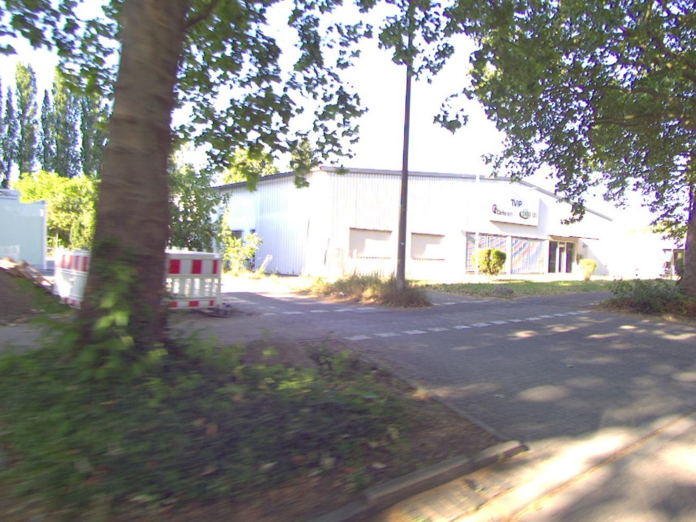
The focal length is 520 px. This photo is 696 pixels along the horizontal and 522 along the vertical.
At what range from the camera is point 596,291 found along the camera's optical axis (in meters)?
20.2

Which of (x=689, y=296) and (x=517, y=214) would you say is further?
(x=517, y=214)

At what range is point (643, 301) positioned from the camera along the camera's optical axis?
48.6 ft

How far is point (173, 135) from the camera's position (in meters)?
4.14

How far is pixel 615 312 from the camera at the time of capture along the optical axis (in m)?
14.3

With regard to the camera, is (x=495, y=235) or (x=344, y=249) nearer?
(x=344, y=249)

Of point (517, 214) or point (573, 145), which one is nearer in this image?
point (573, 145)

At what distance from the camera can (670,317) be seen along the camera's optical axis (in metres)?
13.8

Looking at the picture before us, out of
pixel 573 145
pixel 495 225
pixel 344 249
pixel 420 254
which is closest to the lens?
pixel 573 145

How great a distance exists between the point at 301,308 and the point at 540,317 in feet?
18.7

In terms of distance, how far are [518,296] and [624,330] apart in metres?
5.88

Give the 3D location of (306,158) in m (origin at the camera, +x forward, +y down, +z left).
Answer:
(8.71, -1.64, 0.71)

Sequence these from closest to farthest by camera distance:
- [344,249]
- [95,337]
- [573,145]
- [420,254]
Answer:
[95,337], [573,145], [344,249], [420,254]

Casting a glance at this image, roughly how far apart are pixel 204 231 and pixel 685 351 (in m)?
17.0

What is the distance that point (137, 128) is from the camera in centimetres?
379

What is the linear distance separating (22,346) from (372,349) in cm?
488

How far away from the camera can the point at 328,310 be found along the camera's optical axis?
11.6 meters

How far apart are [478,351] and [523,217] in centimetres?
2910

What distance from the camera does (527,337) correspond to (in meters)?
9.79

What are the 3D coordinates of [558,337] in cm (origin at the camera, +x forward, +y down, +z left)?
(994, 138, -390)

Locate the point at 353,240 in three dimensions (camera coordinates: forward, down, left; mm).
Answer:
(24533, -924, -259)

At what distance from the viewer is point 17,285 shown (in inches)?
125

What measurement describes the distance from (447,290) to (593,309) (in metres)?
4.78
